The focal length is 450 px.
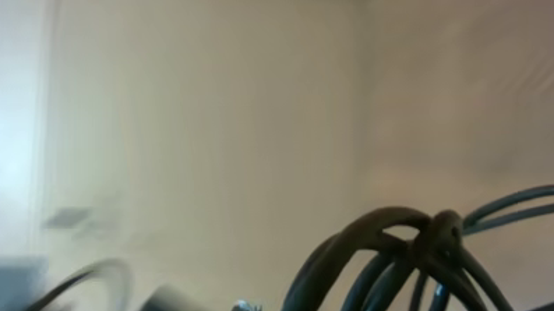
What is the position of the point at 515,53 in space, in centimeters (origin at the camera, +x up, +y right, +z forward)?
(10.8, 25.3, 47.2)

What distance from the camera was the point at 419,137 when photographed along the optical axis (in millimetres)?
679

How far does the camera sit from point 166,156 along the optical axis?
0.97 metres

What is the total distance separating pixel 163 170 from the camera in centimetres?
97.1

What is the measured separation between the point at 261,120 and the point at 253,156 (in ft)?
0.27

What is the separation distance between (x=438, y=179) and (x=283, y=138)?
453 millimetres

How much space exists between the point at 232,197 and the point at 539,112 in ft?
2.22

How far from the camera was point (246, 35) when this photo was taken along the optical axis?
1.00m

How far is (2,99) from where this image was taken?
902mm

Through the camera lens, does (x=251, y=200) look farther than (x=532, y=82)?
Yes

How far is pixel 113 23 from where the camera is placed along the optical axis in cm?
94.5

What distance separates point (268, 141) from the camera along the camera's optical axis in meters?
1.01

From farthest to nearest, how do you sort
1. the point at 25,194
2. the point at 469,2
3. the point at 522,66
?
the point at 25,194
the point at 469,2
the point at 522,66

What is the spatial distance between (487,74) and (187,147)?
639 millimetres

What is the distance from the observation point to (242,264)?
1.00 metres

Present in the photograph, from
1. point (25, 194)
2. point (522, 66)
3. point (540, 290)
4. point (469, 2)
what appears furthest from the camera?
point (25, 194)

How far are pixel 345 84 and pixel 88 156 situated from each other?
57.7 cm

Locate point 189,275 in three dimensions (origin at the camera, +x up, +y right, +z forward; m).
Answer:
(-0.261, -0.191, 0.984)

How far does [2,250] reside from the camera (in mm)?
906

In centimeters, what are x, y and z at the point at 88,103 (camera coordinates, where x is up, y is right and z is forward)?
(10.6, -38.6, 94.1)

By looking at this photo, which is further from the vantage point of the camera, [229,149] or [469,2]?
[229,149]

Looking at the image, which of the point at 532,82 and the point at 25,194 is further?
the point at 25,194

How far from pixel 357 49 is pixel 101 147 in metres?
0.57
